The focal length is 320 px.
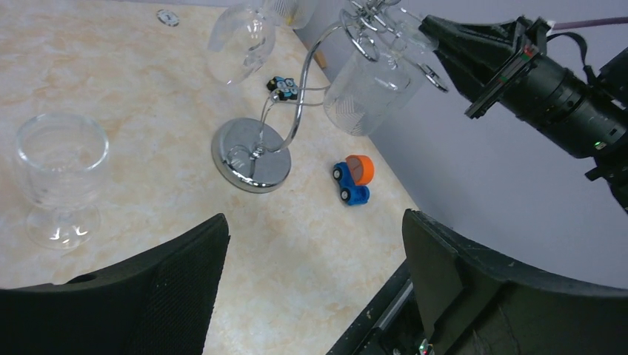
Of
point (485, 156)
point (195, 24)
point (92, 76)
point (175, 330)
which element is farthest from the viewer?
point (485, 156)

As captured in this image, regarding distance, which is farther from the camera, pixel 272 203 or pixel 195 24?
pixel 195 24

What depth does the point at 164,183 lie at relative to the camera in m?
0.465

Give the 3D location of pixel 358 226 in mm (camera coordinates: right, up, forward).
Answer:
(81, -100, 655)

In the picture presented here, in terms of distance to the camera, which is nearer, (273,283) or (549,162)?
(273,283)

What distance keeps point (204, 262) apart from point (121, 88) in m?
0.496

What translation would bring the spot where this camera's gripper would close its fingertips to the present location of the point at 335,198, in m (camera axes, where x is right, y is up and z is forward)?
(0.034, -0.024, 0.505)

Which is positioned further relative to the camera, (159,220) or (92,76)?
(92,76)

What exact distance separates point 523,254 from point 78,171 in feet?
2.851

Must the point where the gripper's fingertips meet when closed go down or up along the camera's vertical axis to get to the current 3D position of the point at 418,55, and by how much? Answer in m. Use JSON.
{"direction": "up", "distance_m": 0.131}

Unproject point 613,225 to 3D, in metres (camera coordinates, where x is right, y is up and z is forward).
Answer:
(0.587, -0.095, 0.631)

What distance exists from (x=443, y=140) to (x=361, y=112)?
0.535 metres

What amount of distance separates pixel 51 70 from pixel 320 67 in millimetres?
573

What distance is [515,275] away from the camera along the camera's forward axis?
75mm

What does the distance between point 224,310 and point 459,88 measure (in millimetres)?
396

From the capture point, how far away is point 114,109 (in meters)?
0.475

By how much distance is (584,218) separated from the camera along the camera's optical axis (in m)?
0.657

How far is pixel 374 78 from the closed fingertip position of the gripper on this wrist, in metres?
0.186

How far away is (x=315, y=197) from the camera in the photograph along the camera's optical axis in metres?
0.625

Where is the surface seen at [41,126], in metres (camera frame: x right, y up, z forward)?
(-0.219, 0.041, 0.250)

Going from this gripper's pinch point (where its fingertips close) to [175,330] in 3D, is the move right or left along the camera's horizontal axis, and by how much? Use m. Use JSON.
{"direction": "left", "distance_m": 0.042}

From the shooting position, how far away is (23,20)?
0.459 meters

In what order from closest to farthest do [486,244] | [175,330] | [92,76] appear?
1. [175,330]
2. [92,76]
3. [486,244]

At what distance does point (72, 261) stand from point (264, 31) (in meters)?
0.342

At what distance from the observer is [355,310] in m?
0.553

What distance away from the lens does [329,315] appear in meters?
0.520

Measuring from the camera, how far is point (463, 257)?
0.295ft
